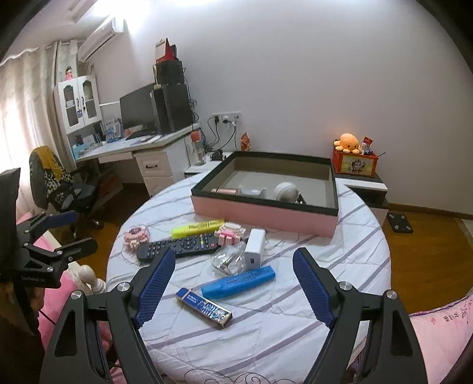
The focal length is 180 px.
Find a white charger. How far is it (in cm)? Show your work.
Position in the image: (255, 250)
Edges: (245, 248), (263, 252)
Span in the image = sqrt((263 - 245)^2 + (252 - 248)^2) = 18 px
Real span: about 2.6 cm
Distance = focal length * real span / span in the image = 180 * 2.6 / 18 = 26.0 cm
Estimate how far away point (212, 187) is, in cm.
43.5
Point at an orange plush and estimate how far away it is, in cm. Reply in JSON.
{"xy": [348, 143], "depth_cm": 99.4}
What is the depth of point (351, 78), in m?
0.868
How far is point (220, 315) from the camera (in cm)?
18.5
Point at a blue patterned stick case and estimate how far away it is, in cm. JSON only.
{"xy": [204, 307], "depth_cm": 19.6}
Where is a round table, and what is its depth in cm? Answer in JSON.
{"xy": [349, 266], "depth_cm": 22.3}
